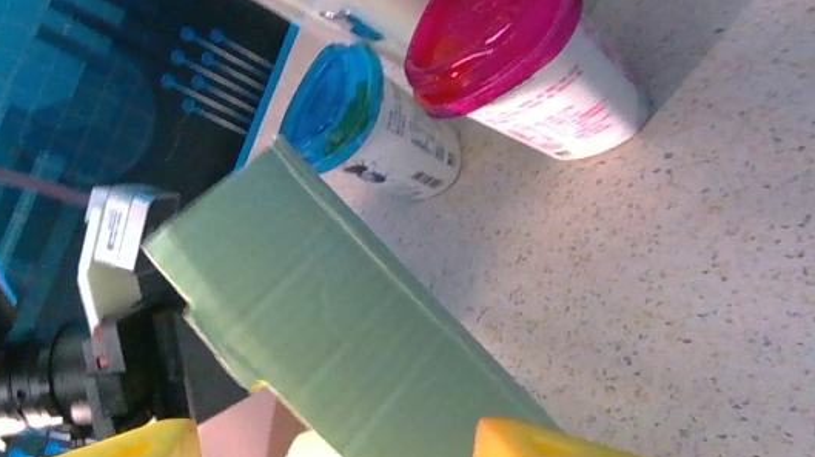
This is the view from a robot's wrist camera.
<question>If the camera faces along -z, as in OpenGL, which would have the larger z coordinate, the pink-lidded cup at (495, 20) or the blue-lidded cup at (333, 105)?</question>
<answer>the pink-lidded cup</answer>
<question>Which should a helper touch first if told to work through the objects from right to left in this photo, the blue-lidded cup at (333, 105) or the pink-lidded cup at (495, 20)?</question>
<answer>the pink-lidded cup</answer>
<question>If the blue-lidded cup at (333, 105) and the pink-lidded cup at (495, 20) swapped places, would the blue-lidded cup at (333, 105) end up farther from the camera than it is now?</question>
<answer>no</answer>
